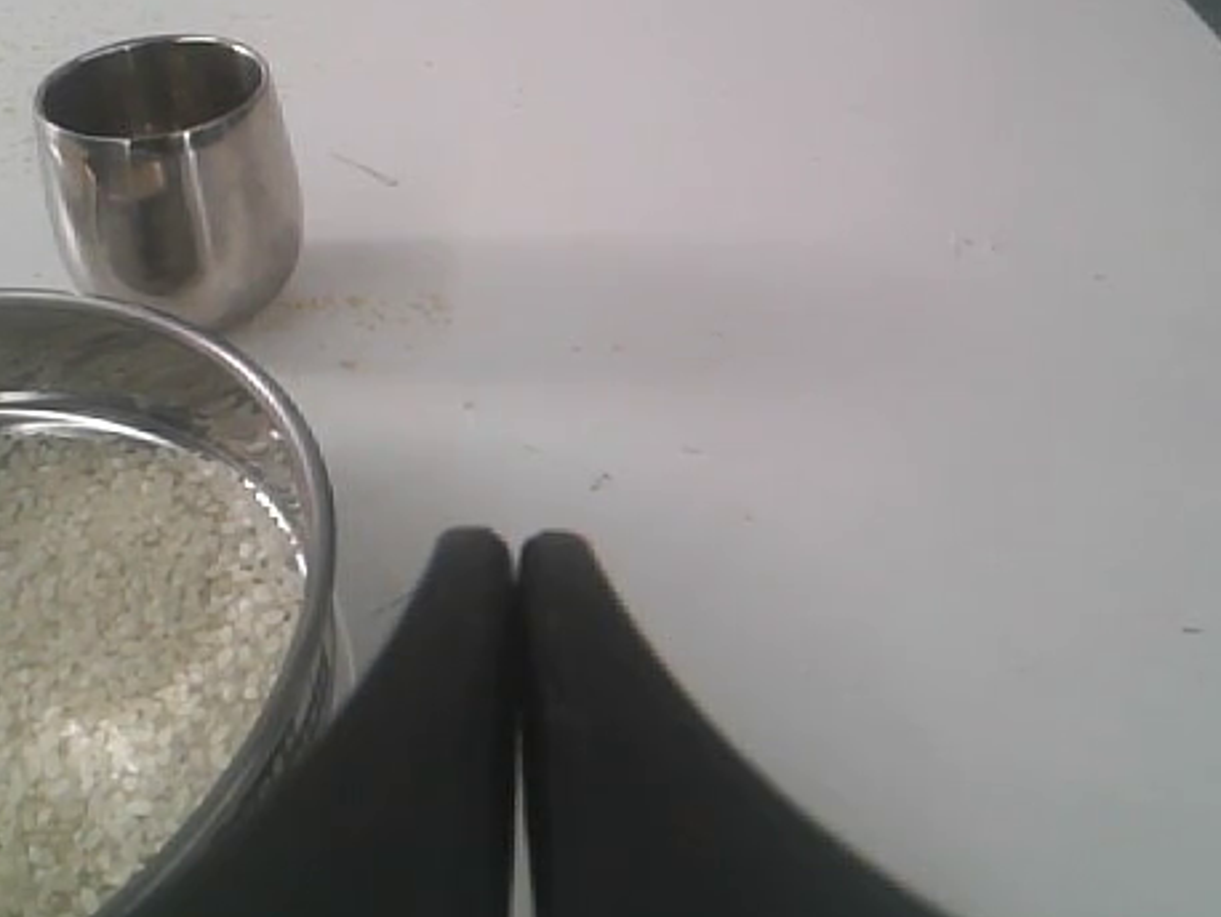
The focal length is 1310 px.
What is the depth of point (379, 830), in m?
0.07
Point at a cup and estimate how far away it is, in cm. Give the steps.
Position in the image: (171, 177)
Edge pixels: (51, 212), (295, 158)
Apparent span = √((295 − 51)² + (212 − 158)²) = 250 px
Physical span ≈ 7.2 cm
Depth = focal length × physical span / apparent span = 1310 × 7.2 / 250 = 37.7 cm
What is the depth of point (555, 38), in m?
0.56
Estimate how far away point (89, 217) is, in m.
0.37
